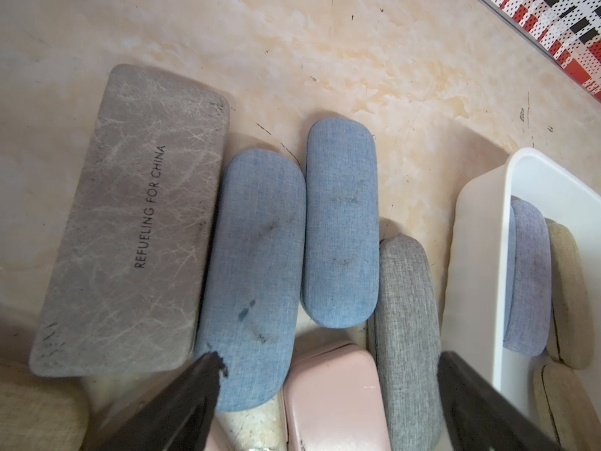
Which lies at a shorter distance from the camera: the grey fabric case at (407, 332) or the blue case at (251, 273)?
blue case
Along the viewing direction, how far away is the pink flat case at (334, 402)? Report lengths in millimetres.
169
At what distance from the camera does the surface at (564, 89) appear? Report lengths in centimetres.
40.6
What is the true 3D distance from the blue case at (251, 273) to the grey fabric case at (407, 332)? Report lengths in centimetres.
12.5
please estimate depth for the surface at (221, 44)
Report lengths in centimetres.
21.1
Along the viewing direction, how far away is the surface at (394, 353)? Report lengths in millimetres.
185
